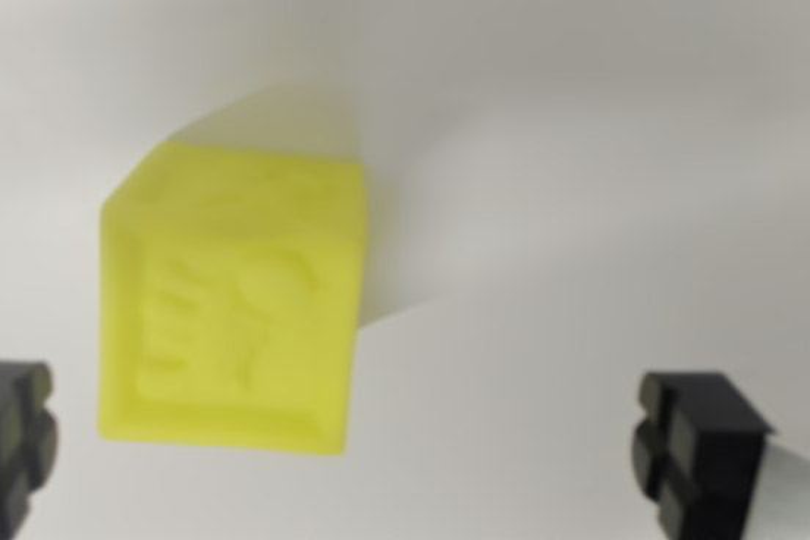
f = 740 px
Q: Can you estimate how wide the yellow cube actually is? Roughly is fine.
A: 2 in.
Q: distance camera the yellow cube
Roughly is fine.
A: 6 in.
